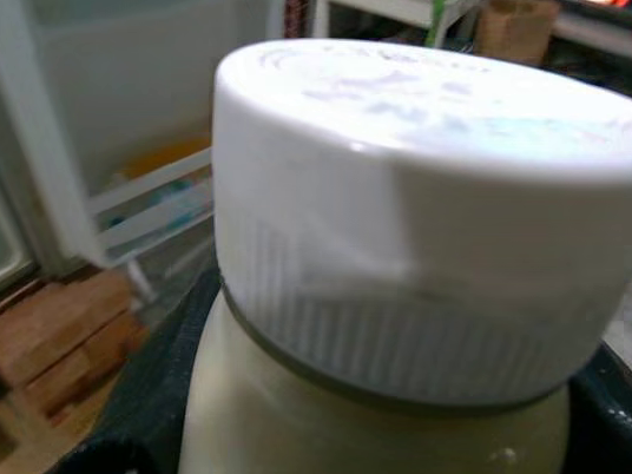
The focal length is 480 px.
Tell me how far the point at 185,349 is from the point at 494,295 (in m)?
0.043

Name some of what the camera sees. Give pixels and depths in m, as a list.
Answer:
- white screw cap (440, 215): 0.055 m

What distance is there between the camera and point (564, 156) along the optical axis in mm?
57

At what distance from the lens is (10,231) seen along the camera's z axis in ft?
2.233

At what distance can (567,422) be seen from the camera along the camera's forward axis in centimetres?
6.9

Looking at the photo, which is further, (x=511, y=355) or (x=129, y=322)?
(x=129, y=322)

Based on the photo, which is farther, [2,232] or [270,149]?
[2,232]

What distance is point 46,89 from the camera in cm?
49.5

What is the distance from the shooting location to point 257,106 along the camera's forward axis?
62 millimetres

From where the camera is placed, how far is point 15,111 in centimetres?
53.0

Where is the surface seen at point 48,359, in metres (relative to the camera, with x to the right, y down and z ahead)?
(-0.401, 0.184, 0.723)

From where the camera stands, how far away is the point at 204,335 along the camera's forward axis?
0.069m

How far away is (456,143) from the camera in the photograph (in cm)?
5.5

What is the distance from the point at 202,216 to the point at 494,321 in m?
0.727

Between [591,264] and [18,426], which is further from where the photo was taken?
[18,426]

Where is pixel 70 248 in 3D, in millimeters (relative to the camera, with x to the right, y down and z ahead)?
(-353, 16, 688)

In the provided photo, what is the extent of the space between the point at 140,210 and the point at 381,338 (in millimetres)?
671

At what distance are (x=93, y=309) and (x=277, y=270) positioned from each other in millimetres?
772
